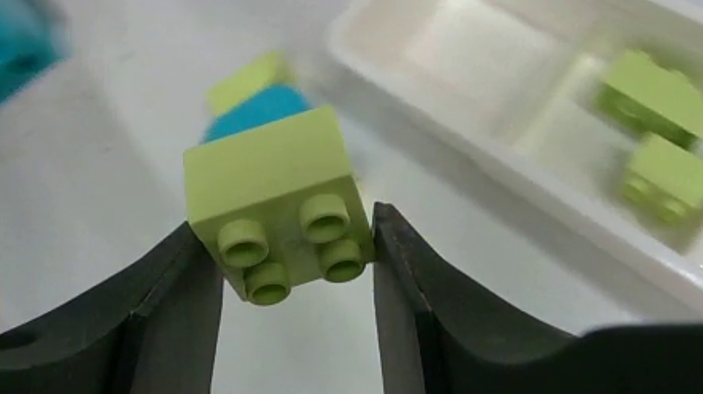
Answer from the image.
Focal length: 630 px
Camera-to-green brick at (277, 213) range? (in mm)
114 mm
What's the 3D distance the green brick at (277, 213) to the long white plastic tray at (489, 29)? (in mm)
255 mm
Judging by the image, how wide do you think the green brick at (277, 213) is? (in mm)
31 mm
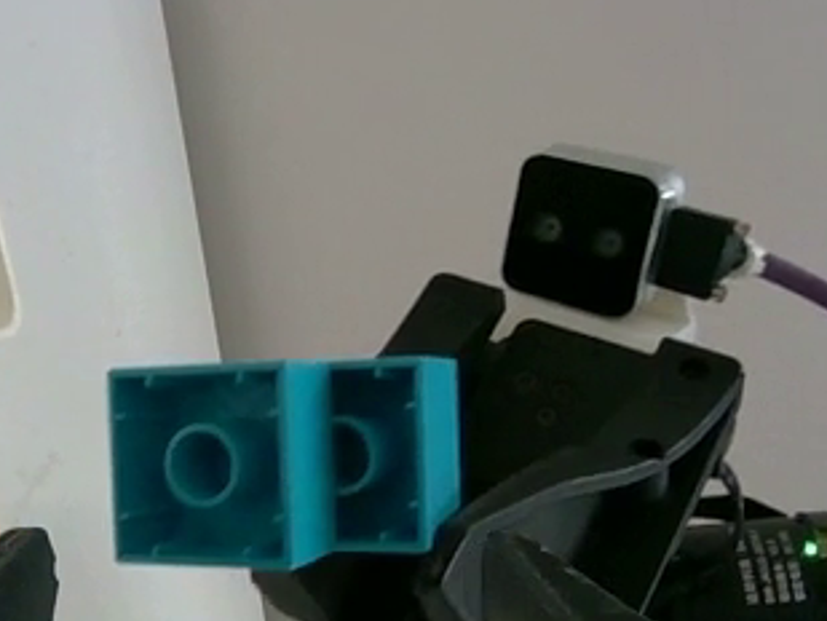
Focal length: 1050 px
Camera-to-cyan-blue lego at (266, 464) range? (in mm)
162 mm
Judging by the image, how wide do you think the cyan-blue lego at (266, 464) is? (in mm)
31 mm
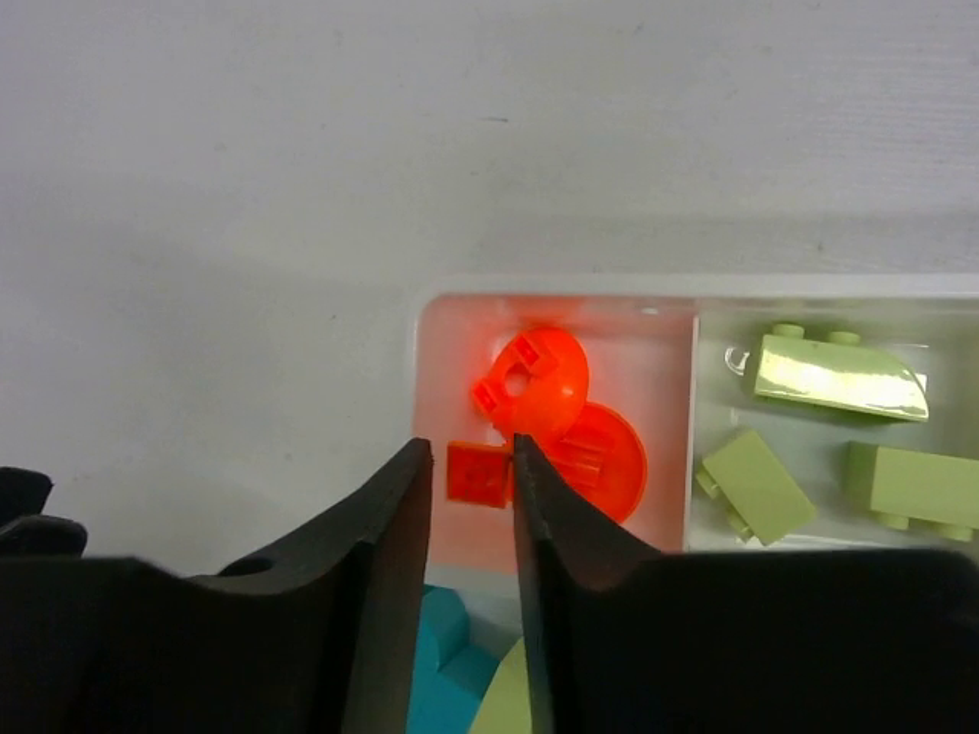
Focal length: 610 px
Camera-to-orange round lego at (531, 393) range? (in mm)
217 mm
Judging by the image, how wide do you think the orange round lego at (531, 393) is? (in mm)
42 mm
